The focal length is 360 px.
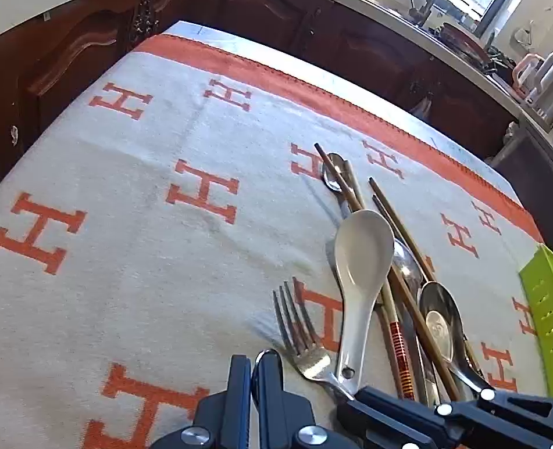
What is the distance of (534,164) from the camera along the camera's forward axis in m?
0.889

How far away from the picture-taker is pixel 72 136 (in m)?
0.214

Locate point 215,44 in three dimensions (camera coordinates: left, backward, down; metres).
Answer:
(0.076, -0.426, -0.241)

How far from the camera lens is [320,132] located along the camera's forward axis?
13.74 inches

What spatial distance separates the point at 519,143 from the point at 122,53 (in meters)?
1.148

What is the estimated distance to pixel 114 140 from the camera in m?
0.227

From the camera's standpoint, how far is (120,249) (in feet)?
0.574

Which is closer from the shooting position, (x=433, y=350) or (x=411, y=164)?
(x=433, y=350)

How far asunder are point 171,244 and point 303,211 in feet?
0.334

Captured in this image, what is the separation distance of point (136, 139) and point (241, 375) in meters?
0.194

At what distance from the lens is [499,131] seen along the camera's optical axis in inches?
41.08

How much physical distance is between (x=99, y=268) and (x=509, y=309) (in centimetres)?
35.5

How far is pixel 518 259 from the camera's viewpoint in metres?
0.383

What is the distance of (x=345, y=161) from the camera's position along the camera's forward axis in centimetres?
30.5

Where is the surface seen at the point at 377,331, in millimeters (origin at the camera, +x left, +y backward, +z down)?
(-64, -209, 65)

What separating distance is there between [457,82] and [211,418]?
116.1 centimetres

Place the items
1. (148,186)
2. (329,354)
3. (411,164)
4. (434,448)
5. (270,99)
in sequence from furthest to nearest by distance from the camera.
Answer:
1. (411,164)
2. (270,99)
3. (148,186)
4. (329,354)
5. (434,448)

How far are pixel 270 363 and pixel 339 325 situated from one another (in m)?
0.098

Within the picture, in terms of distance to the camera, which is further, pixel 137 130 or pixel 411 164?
pixel 411 164

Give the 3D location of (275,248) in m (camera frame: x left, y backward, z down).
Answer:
(0.001, -0.219, 0.015)

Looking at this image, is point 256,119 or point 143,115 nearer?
point 143,115

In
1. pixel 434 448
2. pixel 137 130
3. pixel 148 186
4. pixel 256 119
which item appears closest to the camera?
pixel 434 448

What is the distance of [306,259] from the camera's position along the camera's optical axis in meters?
0.224
